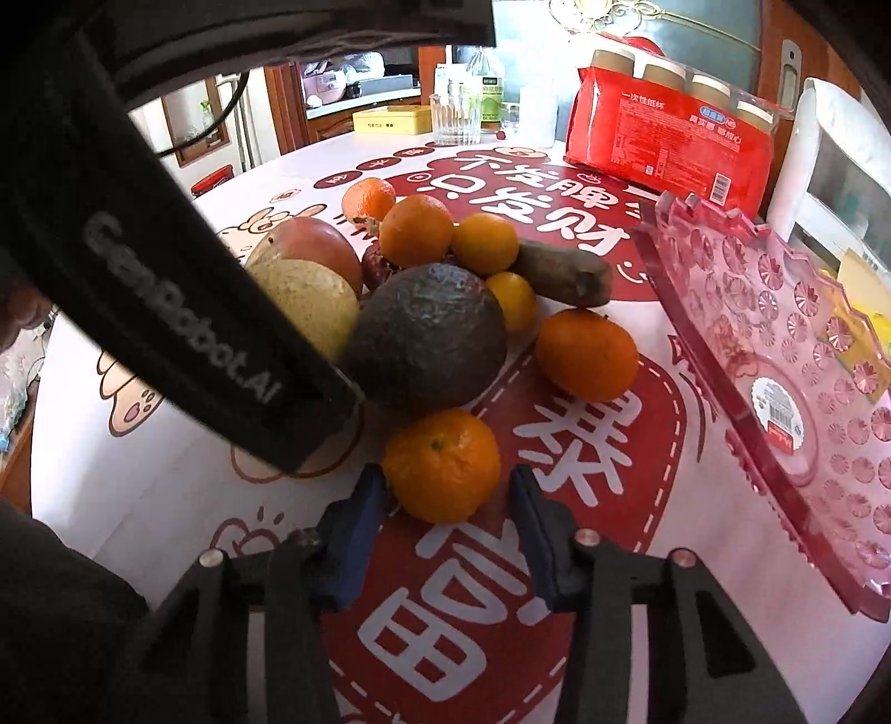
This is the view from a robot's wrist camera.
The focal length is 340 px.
Suppose the frame were flipped horizontally; would the red package then be leftward of the avocado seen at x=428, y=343?
A) yes B) no
A) yes
If I drag the avocado straight toward the red package, which way does it move in the image, left or right?
A) left B) right
B) right
Which has less clearance from the photo's bottom edge, the avocado or the red package?
A) the avocado B) the red package
A) the avocado
A time-of-flight sensor at the camera times light round trips. Which gives the longer round trip: the avocado or the red package?
A) the red package B) the avocado
A) the red package
